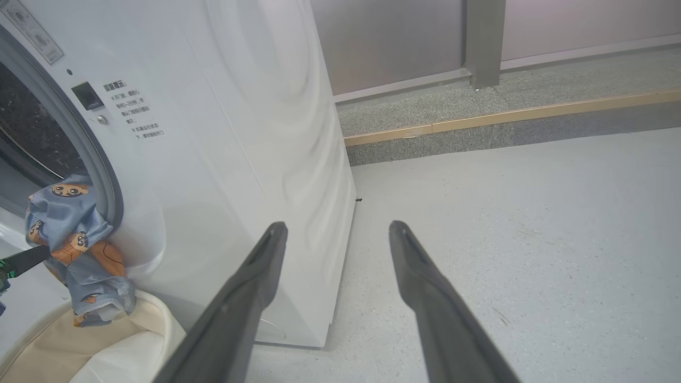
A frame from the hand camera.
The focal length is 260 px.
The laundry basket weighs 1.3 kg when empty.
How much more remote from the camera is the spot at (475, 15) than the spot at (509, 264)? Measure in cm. 30.7
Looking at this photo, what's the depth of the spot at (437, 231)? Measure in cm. 62.1
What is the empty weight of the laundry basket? The laundry basket weighs 1.3 kg when empty.
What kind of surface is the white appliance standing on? A light grey floor
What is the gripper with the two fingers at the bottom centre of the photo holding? It isn't holding anything; its two fingers are open and empty.
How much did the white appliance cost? I can't tell the price of the appliance from the photo.
